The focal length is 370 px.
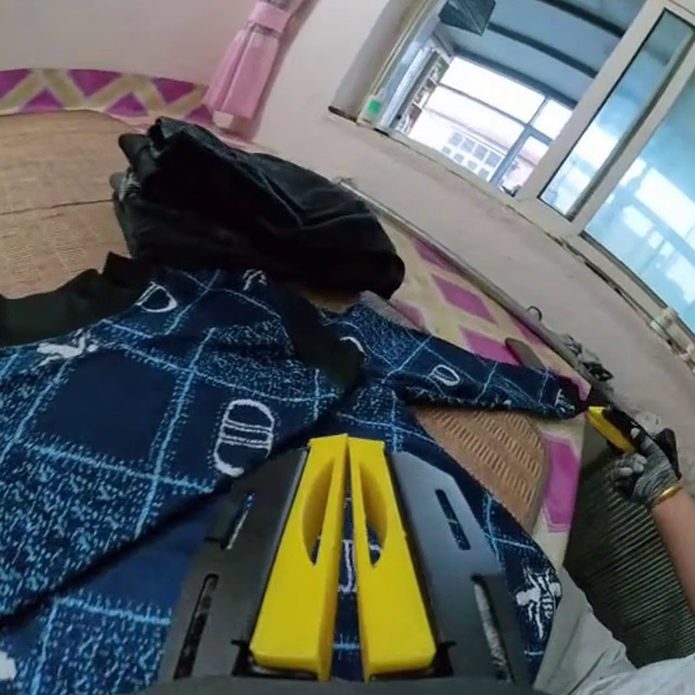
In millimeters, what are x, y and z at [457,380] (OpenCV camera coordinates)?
(187, 52, 604)

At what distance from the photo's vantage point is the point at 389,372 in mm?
518

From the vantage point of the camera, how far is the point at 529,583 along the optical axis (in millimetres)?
307

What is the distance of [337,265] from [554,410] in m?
0.53

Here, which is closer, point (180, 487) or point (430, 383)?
point (180, 487)

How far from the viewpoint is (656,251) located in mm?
1112

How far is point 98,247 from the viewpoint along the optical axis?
474 millimetres

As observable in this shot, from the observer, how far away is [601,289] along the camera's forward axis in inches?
44.80

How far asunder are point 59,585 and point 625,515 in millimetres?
1562

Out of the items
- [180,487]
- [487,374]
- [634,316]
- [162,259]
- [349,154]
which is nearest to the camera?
[180,487]

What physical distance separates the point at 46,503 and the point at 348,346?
0.38 m

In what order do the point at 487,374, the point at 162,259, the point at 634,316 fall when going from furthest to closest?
the point at 634,316 → the point at 487,374 → the point at 162,259

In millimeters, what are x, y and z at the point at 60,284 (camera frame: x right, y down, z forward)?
(-353, -99, 382)

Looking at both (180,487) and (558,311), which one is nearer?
(180,487)

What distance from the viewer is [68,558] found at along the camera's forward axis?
171mm

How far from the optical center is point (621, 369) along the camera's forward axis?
111.4cm

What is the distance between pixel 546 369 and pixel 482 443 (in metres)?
0.52

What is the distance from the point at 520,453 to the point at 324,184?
0.62 m

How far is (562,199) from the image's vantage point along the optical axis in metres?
1.28

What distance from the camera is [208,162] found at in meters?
0.43

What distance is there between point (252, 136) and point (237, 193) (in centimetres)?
169.6

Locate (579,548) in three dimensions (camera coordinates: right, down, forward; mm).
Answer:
(941, 747, 1133)

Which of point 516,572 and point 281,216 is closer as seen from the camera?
point 516,572
